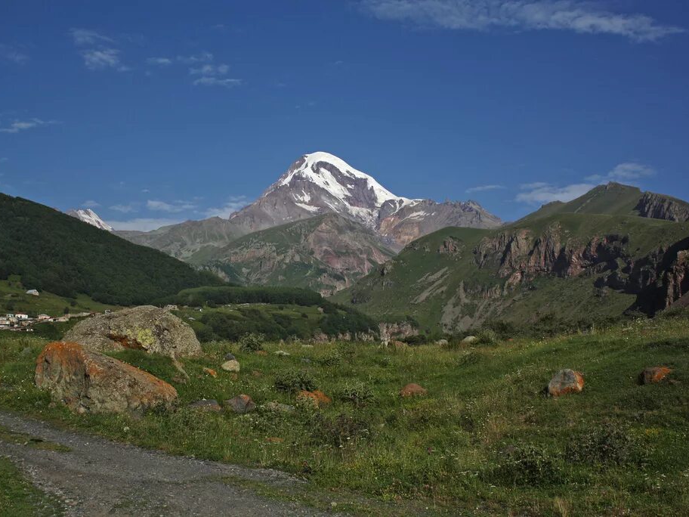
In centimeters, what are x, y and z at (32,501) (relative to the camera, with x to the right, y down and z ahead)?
(-756, 590, 1233)

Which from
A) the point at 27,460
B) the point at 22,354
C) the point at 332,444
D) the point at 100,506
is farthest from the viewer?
the point at 22,354

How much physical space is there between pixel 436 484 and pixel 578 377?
34.9 feet

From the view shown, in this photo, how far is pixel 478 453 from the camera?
17.0 meters

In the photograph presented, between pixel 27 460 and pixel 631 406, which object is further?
pixel 631 406

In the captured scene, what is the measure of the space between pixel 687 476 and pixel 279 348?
93.0 ft

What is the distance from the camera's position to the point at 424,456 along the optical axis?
672 inches

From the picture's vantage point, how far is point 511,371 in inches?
1065

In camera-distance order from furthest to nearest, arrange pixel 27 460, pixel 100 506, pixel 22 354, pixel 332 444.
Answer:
pixel 22 354
pixel 332 444
pixel 27 460
pixel 100 506

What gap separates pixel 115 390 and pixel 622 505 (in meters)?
17.7

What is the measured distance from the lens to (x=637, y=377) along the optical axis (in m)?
21.5

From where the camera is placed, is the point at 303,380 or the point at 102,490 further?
the point at 303,380

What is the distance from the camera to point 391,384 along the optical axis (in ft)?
96.0

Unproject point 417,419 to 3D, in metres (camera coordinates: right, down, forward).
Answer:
(3.00, 6.69, 21.42)

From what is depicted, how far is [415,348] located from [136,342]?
20.0 meters

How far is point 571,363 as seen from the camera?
2588 centimetres

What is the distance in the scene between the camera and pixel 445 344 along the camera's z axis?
137ft

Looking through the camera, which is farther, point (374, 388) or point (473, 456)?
point (374, 388)

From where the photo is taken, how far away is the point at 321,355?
35.1 meters

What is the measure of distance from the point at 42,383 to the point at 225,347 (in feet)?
47.8

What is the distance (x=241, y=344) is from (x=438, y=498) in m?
24.7

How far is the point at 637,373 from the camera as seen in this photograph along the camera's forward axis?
21922mm

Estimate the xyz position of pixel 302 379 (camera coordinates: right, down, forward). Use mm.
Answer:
(-2183, 6265, 26698)
